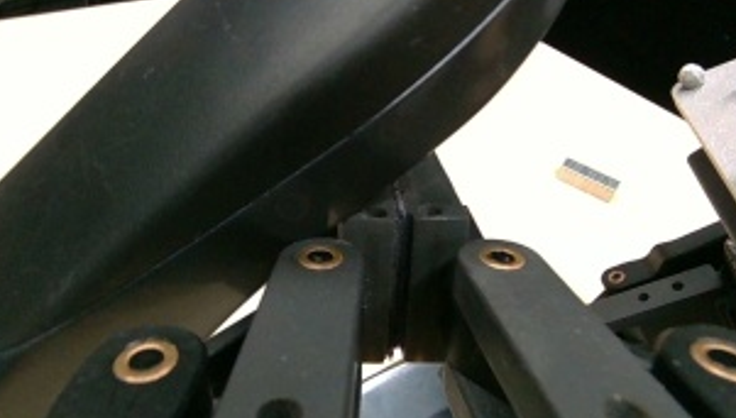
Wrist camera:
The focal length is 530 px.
The camera is separated from pixel <592, 331> by 6 cm.
Weighing pixel <617, 59> against pixel <685, 304> for camera distance, the nearer is pixel <685, 304>.
The segment joining pixel <720, 8> and pixel <592, 331> has a length of 103 cm.
Seen from the camera, pixel <111, 42> lies further off than pixel <580, 385> by about 33 cm.
The depth of pixel <720, 8> is 87 cm.
Seen from the camera, pixel <570, 257> lies at a depth of 29 cm.
